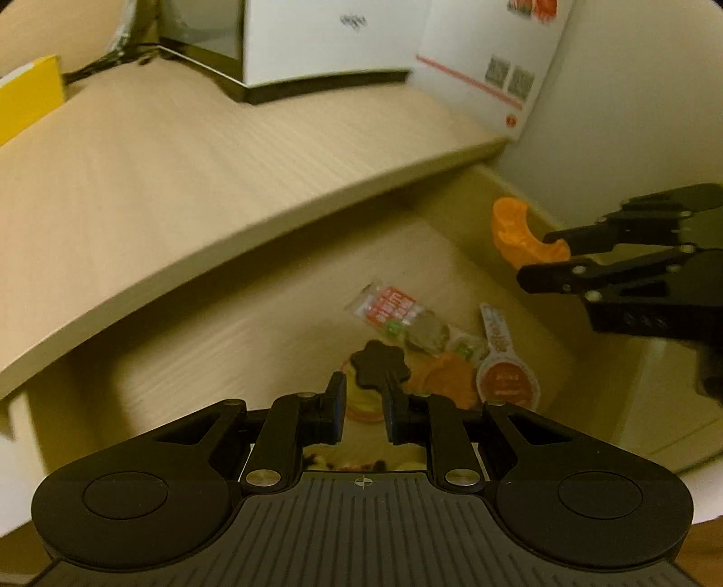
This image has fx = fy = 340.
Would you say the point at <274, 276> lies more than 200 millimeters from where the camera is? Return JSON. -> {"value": true}
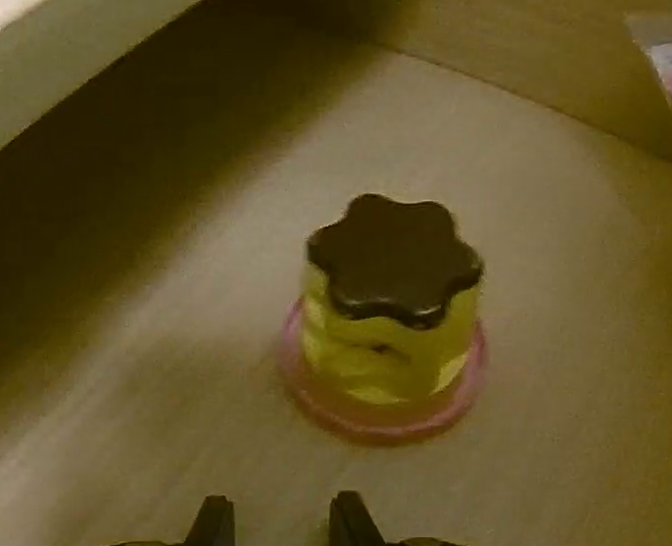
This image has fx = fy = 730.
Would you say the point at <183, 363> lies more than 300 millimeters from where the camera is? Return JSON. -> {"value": false}
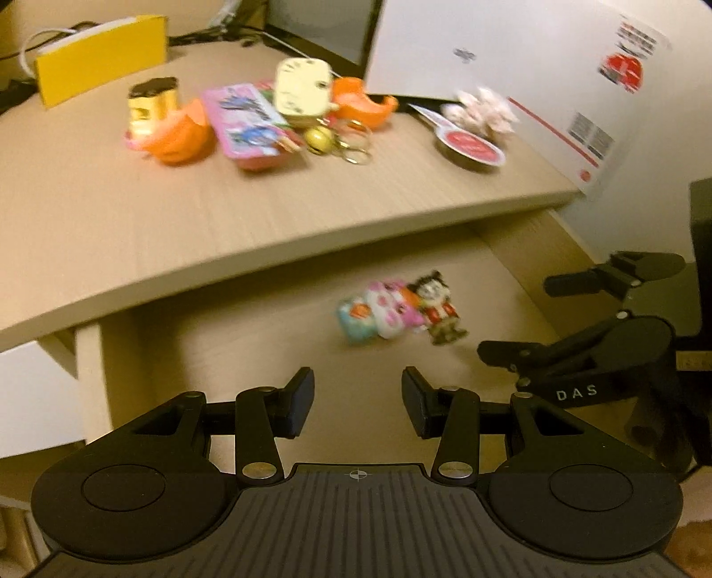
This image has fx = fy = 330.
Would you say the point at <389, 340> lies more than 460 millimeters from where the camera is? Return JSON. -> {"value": false}
